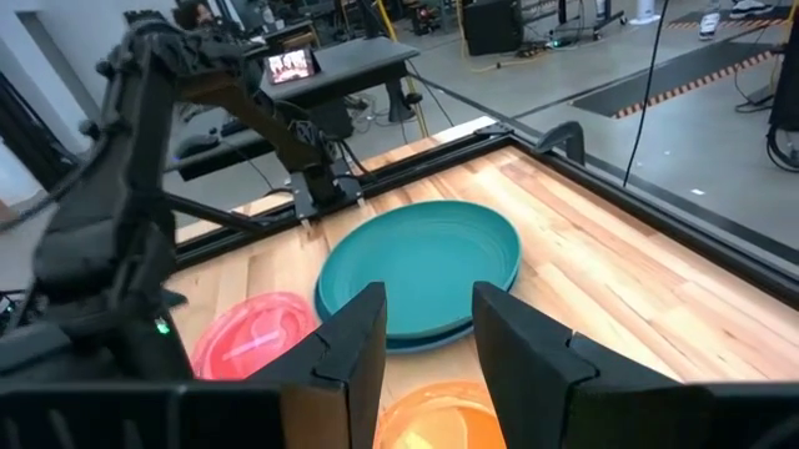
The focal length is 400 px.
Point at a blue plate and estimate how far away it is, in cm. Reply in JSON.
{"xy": [440, 245], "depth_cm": 55.4}
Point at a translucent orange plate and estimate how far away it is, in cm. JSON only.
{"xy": [442, 418], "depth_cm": 35.6}
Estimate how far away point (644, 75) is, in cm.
285.8
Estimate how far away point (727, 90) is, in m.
2.388
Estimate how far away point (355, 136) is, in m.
3.327
